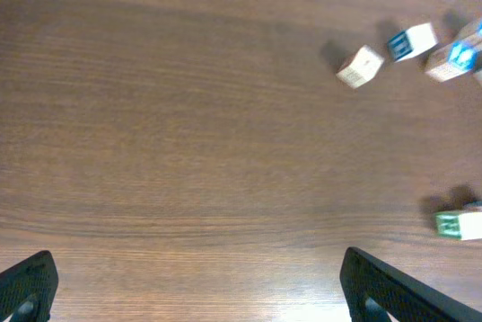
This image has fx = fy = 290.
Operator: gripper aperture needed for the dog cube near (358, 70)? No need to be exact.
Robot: 4 centimeters
